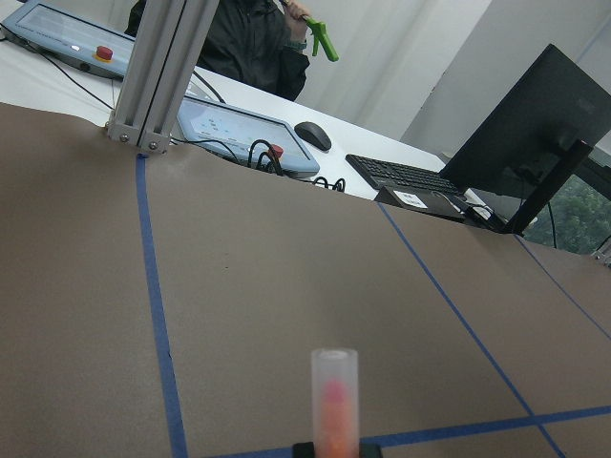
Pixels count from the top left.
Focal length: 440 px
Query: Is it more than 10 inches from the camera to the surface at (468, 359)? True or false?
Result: true
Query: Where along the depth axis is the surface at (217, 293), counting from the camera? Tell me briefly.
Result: The surface at (217, 293) sits about 15.8 inches away.
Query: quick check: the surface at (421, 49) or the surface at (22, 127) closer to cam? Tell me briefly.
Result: It's the surface at (22, 127).
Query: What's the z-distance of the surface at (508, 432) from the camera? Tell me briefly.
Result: Depth: 17.4 inches.
